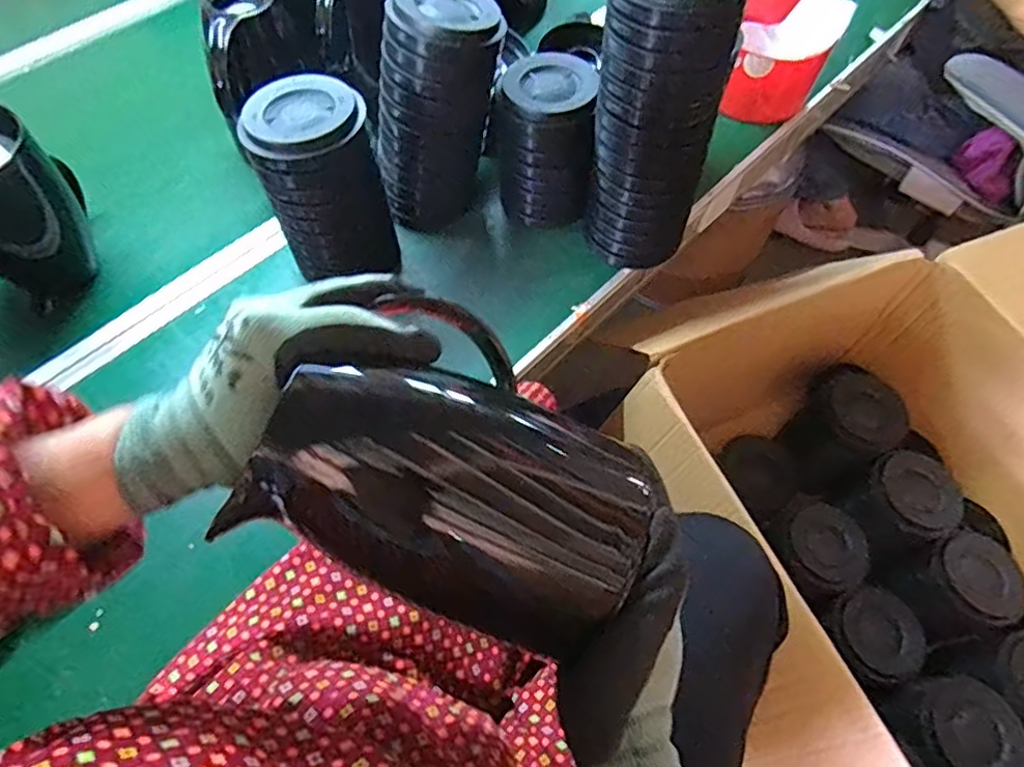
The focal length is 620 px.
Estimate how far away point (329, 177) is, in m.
0.62
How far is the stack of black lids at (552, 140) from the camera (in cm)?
76.5
